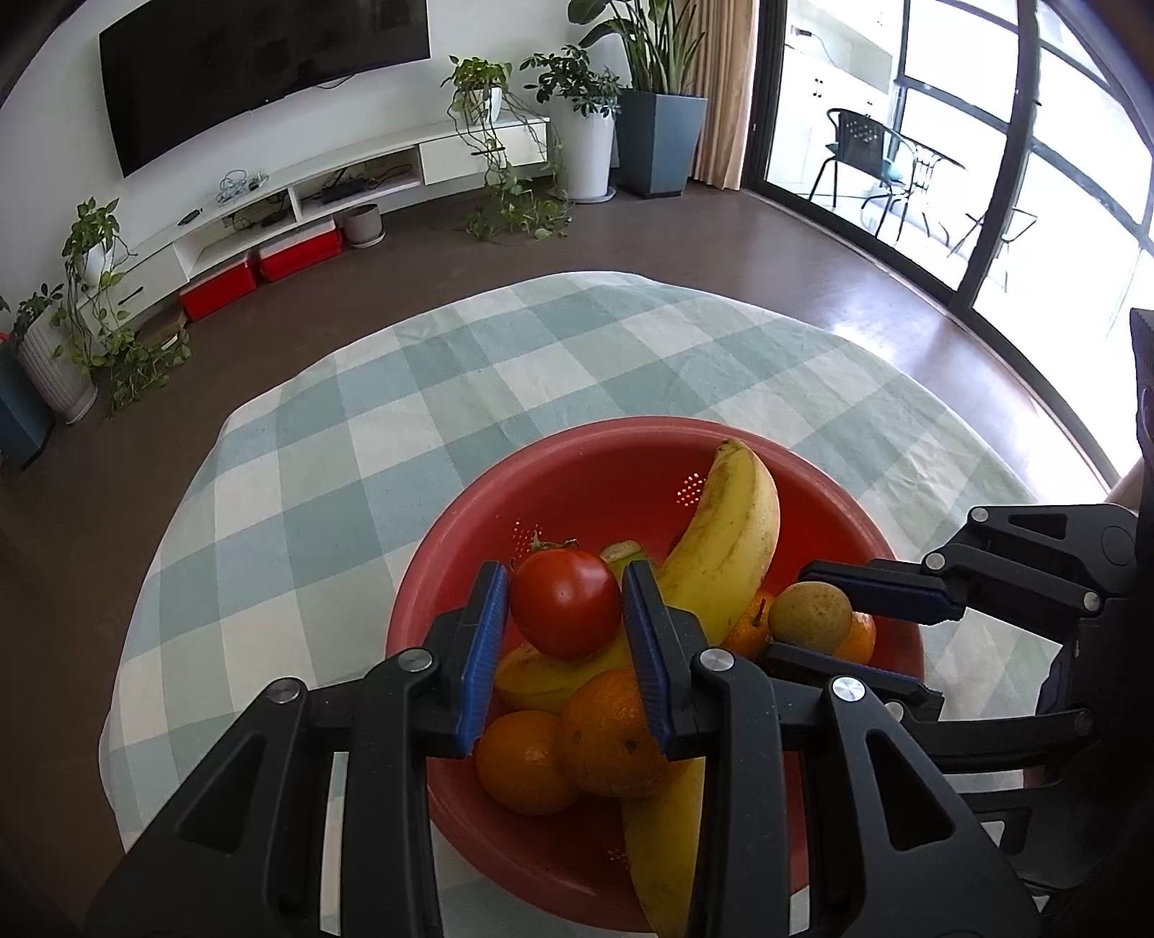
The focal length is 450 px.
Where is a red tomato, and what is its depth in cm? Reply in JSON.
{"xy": [562, 591], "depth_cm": 10.2}
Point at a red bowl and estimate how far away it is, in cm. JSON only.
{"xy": [614, 480], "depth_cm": 18.9}
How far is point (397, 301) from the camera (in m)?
1.243
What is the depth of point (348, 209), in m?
1.461
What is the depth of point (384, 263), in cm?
142.0
